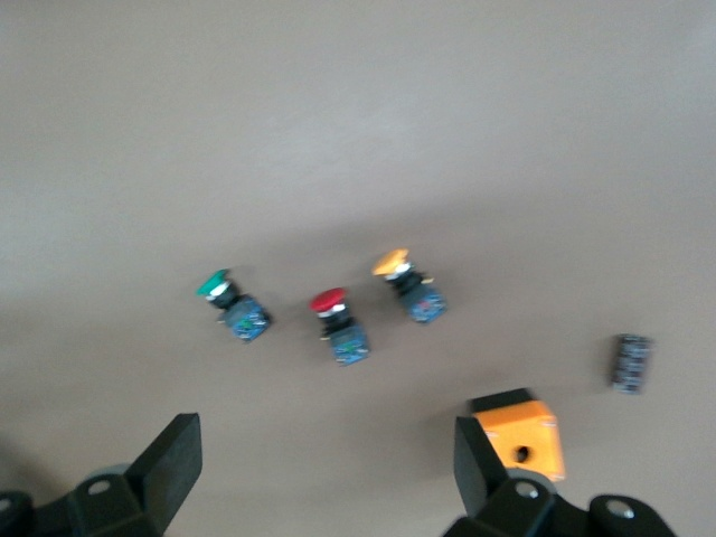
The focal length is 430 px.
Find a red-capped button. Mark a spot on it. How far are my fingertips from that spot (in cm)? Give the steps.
Where the fingertips would meet: at (332, 427), depth ≈ 16.4 cm
Red-capped button: at (331, 297), depth ≈ 46.1 cm
Forward = object depth - fingertip depth = 46.1 - 16.4 = 29.7 cm
Right of the fingertips ≈ -2.0 cm
Down from the fingertips ≈ -3.1 cm
Straight-line distance = √(forward² + right² + down²) = √(29.7² + (-2.0)² + (-3.1)²) = 29.9 cm
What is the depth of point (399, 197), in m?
0.46
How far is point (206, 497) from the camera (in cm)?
53.5
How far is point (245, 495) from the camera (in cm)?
53.4
